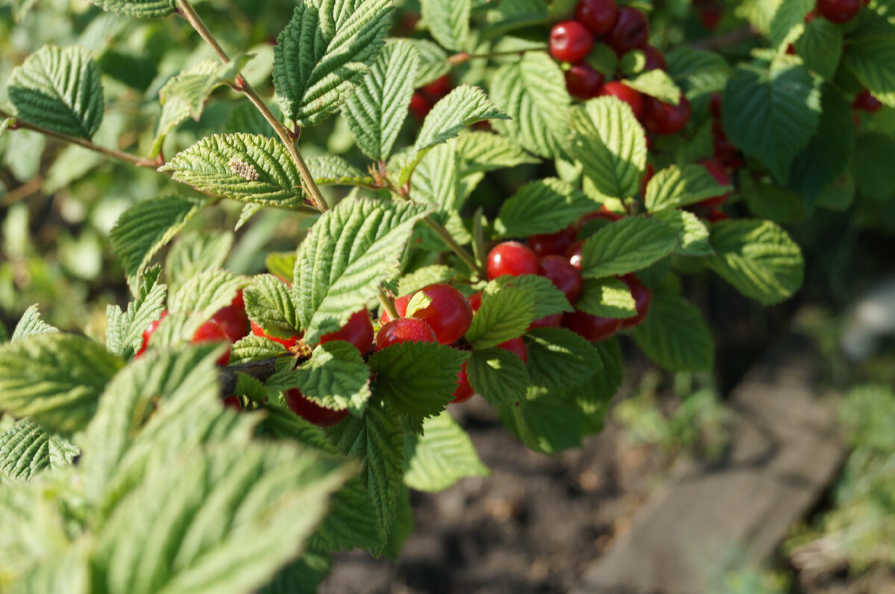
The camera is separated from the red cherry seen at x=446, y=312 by 16.9 cm.
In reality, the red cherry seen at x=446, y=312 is 1.2 cm wide.
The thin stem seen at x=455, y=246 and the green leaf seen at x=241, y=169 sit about 5.5 cm from each other.
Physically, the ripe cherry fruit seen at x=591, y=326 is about 1.4 cm in length.
